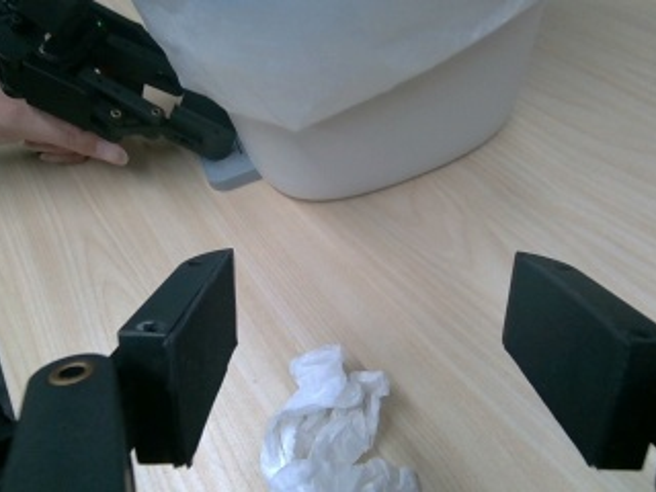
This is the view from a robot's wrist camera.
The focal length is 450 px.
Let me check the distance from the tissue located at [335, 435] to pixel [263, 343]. 6.3 cm.
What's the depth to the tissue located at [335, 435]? 18.7 cm.
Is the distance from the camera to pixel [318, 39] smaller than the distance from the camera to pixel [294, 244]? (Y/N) Y.
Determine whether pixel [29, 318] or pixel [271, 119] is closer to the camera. Pixel [271, 119].
